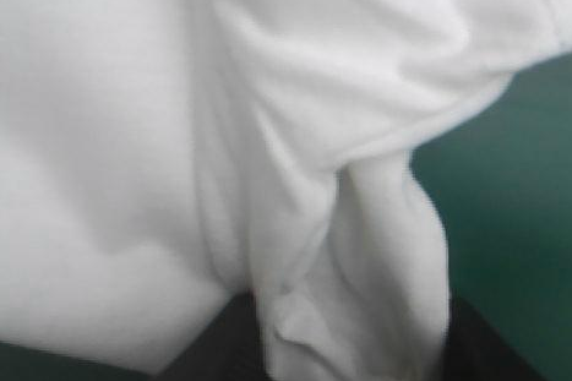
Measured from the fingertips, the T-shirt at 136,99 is 6.2 centimeters away.
